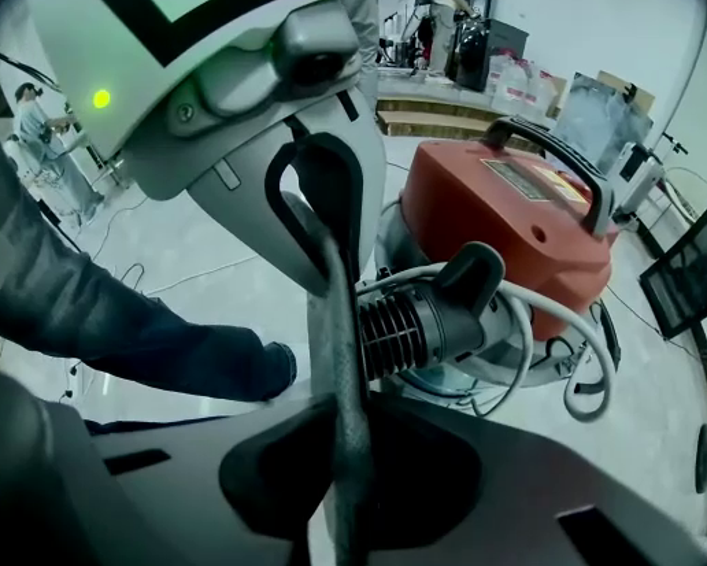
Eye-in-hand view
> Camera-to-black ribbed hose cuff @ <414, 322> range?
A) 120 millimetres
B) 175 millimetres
A
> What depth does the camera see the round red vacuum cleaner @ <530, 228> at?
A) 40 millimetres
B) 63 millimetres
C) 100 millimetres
C
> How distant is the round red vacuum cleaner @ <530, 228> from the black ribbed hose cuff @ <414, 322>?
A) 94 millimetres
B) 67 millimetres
A
